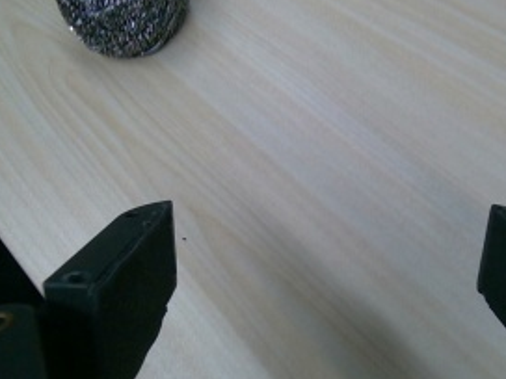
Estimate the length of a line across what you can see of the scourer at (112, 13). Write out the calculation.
Actual size ≈ 5.4 cm
Edge pixels: (62, 13), (185, 13)
Size in pixels = 185 - 62 = 123 px
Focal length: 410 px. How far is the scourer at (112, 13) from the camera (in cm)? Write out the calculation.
Depth = focal length * actual size / size in pixels = 410 * 5.4 / 123 = 18.0 cm
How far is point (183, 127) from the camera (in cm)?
18.6
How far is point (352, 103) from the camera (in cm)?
18.3
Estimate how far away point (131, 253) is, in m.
0.07
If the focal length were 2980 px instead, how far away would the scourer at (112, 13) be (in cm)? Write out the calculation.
Depth = focal length * actual size / size in pixels = 2980 * 5.4 / 123 = 130.8 cm
